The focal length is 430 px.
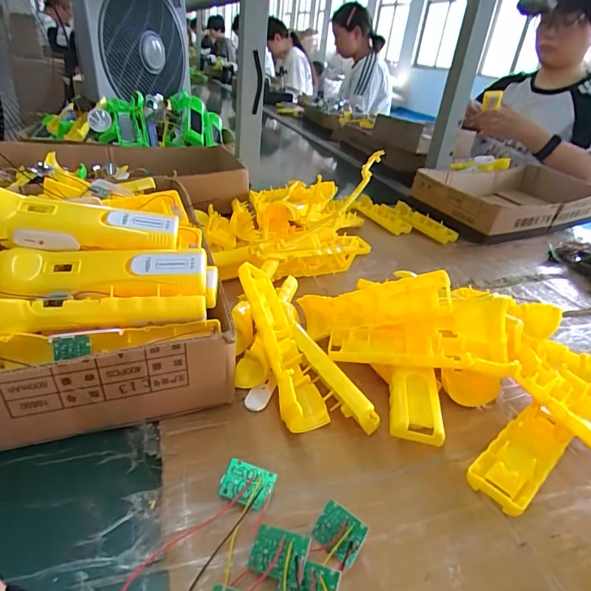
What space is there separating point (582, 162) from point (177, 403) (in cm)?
120.5

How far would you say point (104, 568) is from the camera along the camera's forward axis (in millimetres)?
259

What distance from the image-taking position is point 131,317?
32.9 cm

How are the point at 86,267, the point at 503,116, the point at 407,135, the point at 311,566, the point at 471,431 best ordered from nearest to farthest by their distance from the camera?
the point at 311,566
the point at 86,267
the point at 471,431
the point at 503,116
the point at 407,135

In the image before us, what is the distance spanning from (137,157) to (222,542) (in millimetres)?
715

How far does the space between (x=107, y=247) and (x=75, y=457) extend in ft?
0.544

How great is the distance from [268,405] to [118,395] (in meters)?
0.125

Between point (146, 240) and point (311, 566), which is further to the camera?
point (146, 240)

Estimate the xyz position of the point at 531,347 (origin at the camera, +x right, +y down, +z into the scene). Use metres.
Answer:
(0.234, 0.052, 0.423)

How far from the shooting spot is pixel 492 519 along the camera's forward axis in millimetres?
303

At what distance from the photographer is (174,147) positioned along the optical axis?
858mm

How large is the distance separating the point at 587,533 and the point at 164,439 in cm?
31.9

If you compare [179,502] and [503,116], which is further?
[503,116]

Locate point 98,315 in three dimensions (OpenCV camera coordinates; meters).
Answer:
(-0.149, 0.015, 0.322)

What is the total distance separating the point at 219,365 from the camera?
34.5cm

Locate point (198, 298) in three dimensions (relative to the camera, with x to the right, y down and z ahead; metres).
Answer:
(-0.077, 0.003, 0.335)

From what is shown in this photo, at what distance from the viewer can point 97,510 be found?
0.948 ft

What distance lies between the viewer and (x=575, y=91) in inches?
46.41

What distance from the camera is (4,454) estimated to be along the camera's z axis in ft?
1.044

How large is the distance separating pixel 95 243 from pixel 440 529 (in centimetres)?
34.1

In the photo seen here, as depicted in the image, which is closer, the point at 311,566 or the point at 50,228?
the point at 311,566

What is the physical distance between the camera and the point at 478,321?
377mm

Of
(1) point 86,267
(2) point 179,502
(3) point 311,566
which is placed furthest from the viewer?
(1) point 86,267
